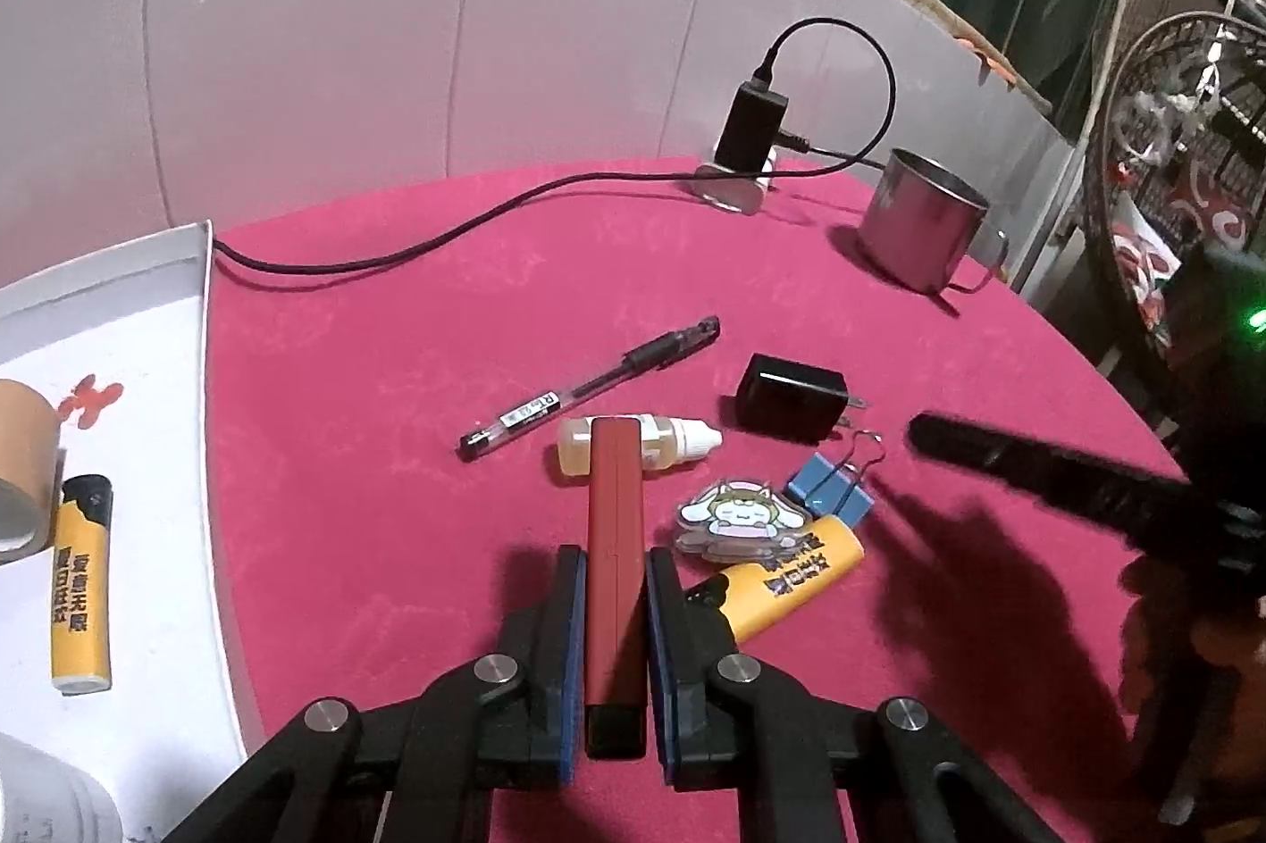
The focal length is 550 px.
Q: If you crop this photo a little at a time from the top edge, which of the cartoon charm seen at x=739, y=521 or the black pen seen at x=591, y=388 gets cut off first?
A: the black pen
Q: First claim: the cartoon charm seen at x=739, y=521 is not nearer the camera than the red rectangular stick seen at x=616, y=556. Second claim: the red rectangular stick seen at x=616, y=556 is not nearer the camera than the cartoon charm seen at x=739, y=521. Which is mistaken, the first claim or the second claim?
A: the second claim
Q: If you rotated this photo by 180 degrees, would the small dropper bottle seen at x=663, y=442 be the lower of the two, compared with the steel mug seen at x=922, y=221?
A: no
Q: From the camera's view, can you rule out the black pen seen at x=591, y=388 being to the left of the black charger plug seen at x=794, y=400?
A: no
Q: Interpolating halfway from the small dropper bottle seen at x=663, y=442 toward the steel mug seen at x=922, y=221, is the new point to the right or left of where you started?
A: right
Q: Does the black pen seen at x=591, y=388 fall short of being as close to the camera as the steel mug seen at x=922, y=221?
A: no
